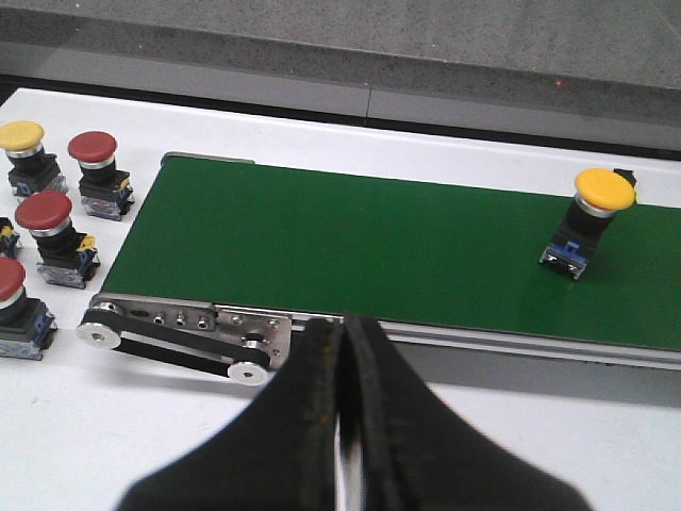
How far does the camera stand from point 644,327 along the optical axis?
0.358 meters

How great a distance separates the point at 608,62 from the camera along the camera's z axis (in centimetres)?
58.6

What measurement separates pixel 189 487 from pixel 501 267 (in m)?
0.354

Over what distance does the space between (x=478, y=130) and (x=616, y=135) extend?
15.7 cm

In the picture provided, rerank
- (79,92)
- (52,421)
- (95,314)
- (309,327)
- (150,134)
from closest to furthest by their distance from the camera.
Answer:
(309,327) < (95,314) < (52,421) < (150,134) < (79,92)

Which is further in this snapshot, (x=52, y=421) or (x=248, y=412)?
(x=52, y=421)

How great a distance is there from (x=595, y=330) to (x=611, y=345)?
13 millimetres

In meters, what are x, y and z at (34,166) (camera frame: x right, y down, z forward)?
(-0.263, -0.056, 0.452)

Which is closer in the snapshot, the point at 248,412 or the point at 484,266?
the point at 248,412

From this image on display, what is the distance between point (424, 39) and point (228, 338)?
15.84 inches

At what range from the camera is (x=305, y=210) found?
1.350 feet

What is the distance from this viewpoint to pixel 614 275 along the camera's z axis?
1.279 ft

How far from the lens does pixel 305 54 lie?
1.835ft

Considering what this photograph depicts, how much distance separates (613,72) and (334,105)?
0.305 m

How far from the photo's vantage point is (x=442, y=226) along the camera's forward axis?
16.17 inches

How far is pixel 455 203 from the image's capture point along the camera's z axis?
431mm

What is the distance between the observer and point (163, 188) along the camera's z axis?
16.30 inches

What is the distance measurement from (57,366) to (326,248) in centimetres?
20.8

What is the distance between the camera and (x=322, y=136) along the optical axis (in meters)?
0.597

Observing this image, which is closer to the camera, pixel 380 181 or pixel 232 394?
pixel 232 394

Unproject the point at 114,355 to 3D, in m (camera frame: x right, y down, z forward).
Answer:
(-0.166, 0.090, 0.385)

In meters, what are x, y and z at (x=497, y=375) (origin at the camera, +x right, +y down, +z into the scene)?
(0.120, 0.110, 0.403)

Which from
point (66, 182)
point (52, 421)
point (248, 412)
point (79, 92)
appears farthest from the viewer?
point (79, 92)
